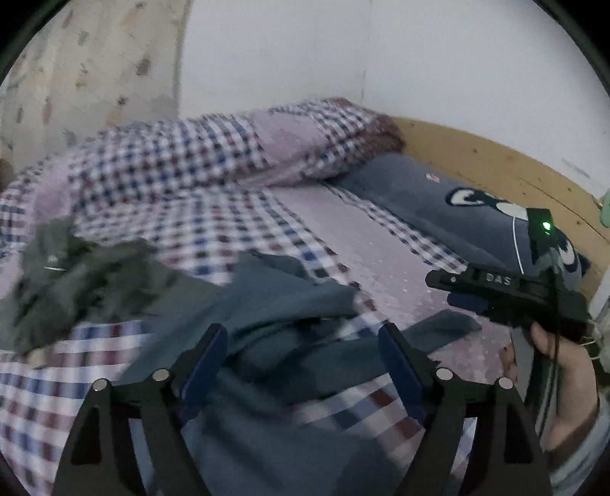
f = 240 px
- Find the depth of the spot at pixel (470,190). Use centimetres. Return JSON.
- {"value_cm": 56.5}
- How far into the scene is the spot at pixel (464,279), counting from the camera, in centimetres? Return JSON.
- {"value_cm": 15.4}
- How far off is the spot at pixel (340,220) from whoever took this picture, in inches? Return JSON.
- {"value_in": 24.2}
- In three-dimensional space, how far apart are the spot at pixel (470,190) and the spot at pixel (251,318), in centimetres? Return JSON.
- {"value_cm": 72.7}
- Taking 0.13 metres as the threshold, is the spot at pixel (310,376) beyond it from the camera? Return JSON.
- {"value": true}
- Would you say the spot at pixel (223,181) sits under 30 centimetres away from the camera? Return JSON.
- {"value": false}
